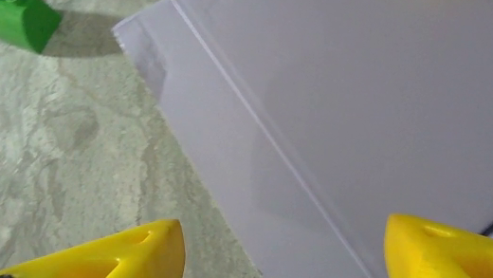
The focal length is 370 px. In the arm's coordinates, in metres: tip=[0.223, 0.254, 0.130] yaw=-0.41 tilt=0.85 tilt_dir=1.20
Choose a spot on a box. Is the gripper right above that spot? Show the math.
Box: pixel (342, 83)
Spot straight below the gripper: (292, 242)
Offset right in the image ≈ 0.027 m
Offset up in the image ≈ 0.073 m
Image right, in the arm's axes = (cos(yaw), sin(yaw)) = (cos(-0.41), sin(-0.41)) = (0.917, -0.399)
Image up, in the arm's axes = (-sin(yaw), cos(yaw)) = (0.399, 0.917)
Move = offset right · image right + offset up · image up = 0.027 · (0.917, -0.399) + 0.073 · (0.399, 0.917) = (0.054, 0.056) m
Target = tip + move = (0.223, 0.254) + (0.054, 0.056) = (0.277, 0.310) m
Length of the move = √(0.054² + 0.056²) = 0.078 m
Lined up (within 0.02 m)? 0.078 ≥ 0.02, so no
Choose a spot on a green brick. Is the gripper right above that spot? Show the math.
Green brick: pixel (20, 18)
Spot straight below the gripper: (292, 242)
Offset right in the image ≈ -0.169 m
Offset up in the image ≈ 0.136 m
Image right, in the arm's axes = (cos(yaw), sin(yaw)) = (cos(-0.41), sin(-0.41)) = (0.917, -0.399)
Image up, in the arm's axes = (-sin(yaw), cos(yaw)) = (0.399, 0.917)
Move = offset right · image right + offset up · image up = -0.169 · (0.917, -0.399) + 0.136 · (0.399, 0.917) = (-0.101, 0.192) m
Target = tip + move = (0.223, 0.254) + (-0.101, 0.192) = (0.122, 0.446) m
Length of the move = √((-0.101)² + 0.192²) = 0.217 m
Lined up (within 0.02 m)? 0.217 ≥ 0.02, so no
